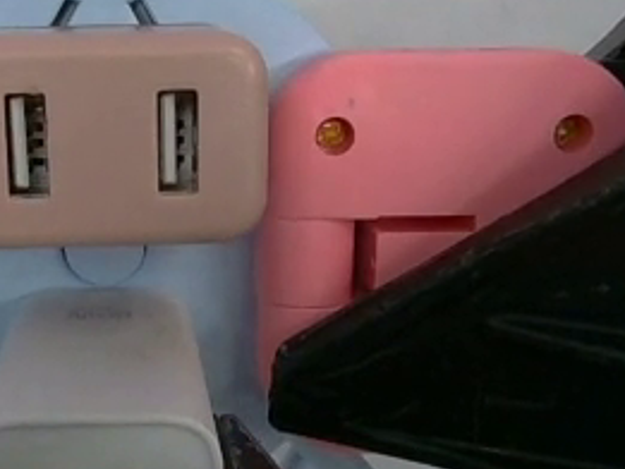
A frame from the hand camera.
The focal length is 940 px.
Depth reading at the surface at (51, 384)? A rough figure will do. Approximately 0.11 meters.
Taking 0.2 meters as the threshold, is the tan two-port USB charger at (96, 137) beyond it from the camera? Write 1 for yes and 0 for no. 0
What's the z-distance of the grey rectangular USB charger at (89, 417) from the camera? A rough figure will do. Approximately 0.11 meters.
